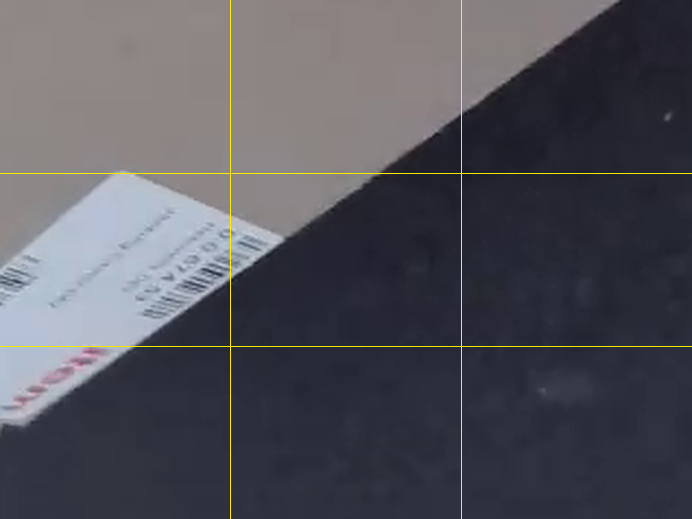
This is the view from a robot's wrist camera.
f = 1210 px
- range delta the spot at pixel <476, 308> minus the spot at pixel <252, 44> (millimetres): 137
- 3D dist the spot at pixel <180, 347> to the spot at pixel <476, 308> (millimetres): 83
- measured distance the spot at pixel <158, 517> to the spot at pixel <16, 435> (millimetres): 51
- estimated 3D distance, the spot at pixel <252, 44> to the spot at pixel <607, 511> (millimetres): 219
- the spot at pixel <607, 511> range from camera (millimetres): 346
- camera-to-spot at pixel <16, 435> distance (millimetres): 353
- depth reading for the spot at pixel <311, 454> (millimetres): 345
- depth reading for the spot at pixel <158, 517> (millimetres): 362
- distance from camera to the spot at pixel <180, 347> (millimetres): 332
